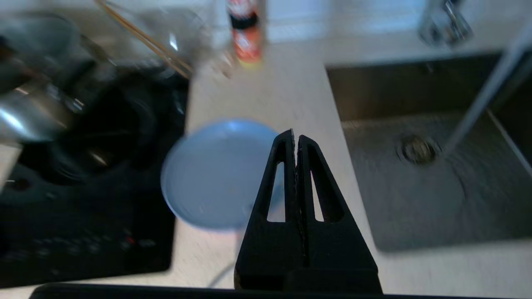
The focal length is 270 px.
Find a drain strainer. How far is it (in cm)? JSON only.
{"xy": [418, 150], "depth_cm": 69.8}
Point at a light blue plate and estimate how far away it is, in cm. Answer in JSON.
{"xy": [217, 159], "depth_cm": 45.4}
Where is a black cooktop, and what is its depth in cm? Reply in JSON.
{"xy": [87, 218], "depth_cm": 42.3}
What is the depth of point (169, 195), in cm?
40.7
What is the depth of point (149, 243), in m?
0.398
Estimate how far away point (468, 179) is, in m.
0.645
